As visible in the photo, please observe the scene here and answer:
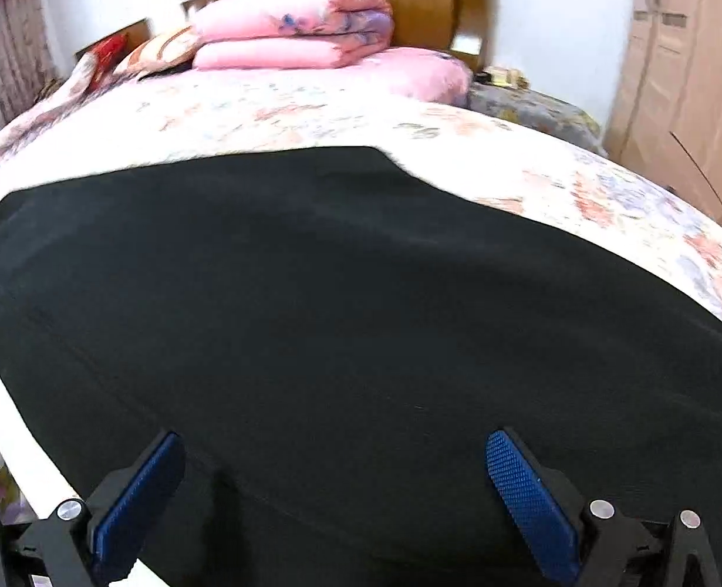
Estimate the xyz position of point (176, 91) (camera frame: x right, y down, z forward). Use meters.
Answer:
(-0.350, -0.411, 0.568)

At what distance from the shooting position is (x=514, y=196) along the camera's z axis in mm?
277

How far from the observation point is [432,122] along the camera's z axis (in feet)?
1.27

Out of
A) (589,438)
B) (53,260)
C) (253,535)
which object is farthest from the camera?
(53,260)

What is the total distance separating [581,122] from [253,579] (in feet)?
5.09

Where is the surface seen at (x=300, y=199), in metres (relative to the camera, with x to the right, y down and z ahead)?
(-0.039, -0.062, 0.229)

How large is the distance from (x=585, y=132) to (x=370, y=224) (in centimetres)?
129.3

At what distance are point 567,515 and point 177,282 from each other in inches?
8.13

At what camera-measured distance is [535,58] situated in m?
1.22

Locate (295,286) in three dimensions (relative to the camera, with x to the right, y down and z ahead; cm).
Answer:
(-3.3, -0.4, 18.1)

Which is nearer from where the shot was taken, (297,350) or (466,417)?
(466,417)

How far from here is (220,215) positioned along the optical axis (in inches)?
8.80

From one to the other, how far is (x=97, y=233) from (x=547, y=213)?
1.189ft

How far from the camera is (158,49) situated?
1178mm

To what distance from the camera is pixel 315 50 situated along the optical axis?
38.77 inches

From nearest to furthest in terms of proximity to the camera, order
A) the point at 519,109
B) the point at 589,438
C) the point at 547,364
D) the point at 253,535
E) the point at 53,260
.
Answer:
the point at 253,535
the point at 589,438
the point at 547,364
the point at 53,260
the point at 519,109

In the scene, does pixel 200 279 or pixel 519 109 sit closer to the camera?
pixel 200 279

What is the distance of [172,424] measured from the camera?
0.427ft

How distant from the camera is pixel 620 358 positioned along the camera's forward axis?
14.8 centimetres

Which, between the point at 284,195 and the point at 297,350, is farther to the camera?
the point at 284,195

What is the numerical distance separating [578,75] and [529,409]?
5.627 feet

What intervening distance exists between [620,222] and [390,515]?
31.8cm

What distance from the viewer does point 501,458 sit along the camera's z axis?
102mm
